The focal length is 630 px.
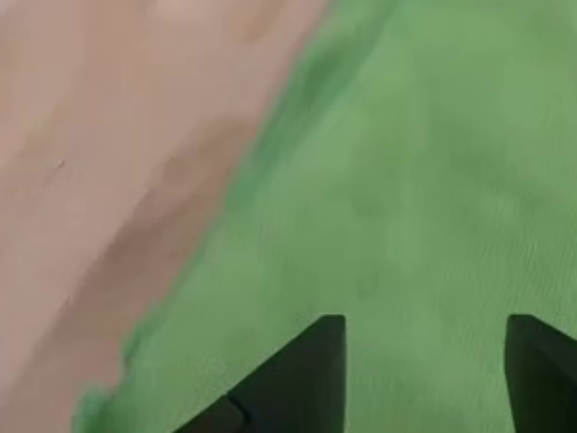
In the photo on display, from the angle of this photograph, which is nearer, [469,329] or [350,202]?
[469,329]

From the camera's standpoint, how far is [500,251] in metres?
0.185

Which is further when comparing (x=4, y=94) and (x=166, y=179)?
(x=4, y=94)

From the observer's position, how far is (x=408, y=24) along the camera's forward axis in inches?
9.44

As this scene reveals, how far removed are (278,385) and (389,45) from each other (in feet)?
0.596

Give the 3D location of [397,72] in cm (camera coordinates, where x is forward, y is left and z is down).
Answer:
(22.6, -3.9, -5.2)

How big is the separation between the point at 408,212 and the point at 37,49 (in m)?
0.148

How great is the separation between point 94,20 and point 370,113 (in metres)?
0.113

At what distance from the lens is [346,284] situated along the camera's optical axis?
0.584 feet

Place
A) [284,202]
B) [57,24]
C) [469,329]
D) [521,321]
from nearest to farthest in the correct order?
[521,321] → [469,329] → [284,202] → [57,24]

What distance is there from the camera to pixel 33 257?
195mm

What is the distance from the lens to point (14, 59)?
24.0cm

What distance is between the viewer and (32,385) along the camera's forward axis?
0.568ft

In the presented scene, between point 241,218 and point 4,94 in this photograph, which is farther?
point 4,94

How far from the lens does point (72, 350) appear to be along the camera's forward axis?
0.178 m

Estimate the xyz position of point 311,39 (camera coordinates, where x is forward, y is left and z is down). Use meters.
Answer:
(0.237, -0.009, -0.066)

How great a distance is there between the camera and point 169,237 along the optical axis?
19.5 cm

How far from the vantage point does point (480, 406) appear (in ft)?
0.511

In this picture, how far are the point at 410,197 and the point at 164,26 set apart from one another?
118 millimetres

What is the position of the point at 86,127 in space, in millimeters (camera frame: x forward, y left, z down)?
(221, 66, -29)

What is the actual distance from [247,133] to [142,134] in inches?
1.35

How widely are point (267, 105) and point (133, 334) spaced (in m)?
0.090

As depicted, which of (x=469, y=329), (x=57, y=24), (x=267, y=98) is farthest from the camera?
(x=57, y=24)
